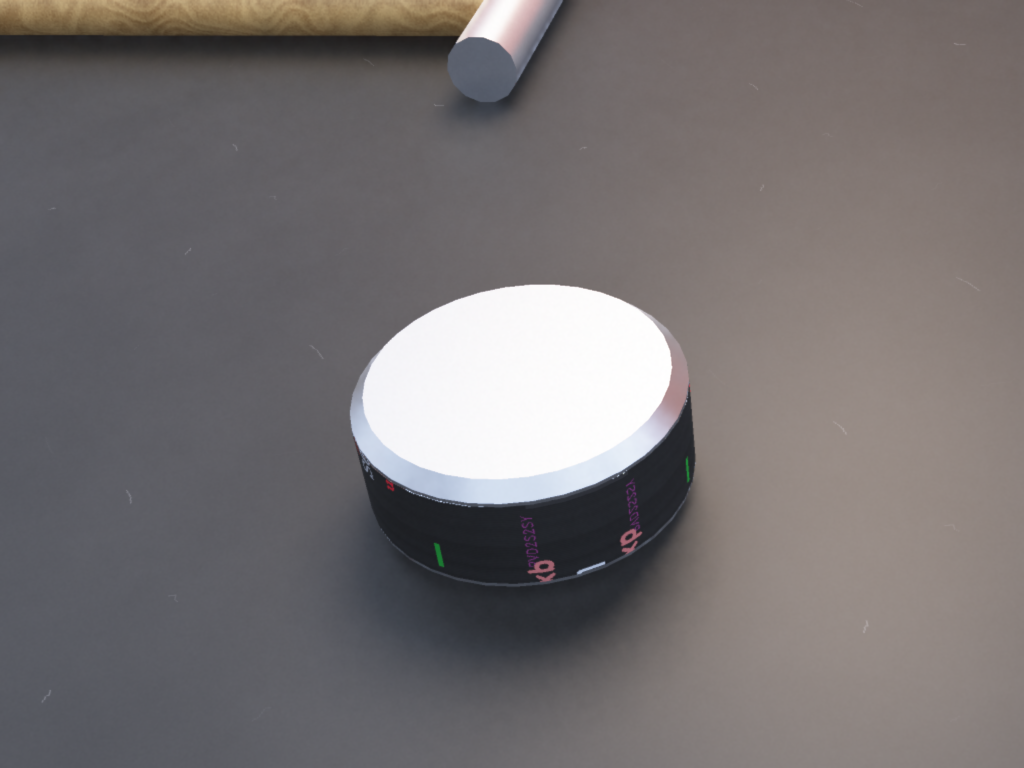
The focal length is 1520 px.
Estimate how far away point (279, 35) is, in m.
0.630
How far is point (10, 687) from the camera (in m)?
0.364
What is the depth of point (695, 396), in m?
0.416
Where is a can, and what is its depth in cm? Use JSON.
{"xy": [525, 435], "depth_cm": 35.8}
